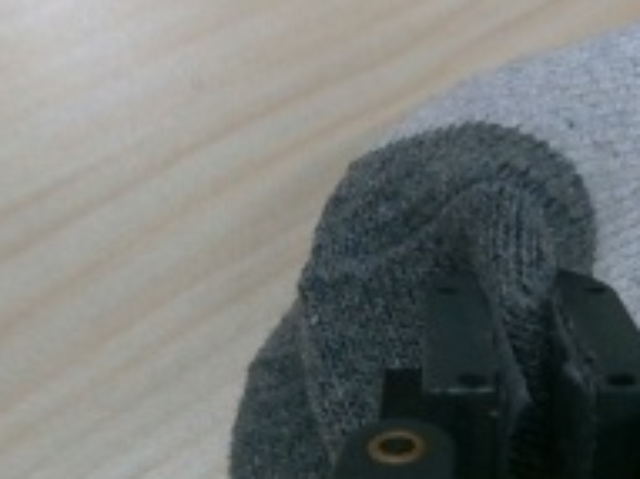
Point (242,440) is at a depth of 14.0 centimetres.
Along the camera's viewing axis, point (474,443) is 7.5 centimetres out.
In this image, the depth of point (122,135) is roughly 18.2 centimetres.
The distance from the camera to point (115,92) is 18.7 centimetres.
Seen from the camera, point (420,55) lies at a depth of 18.6 centimetres.
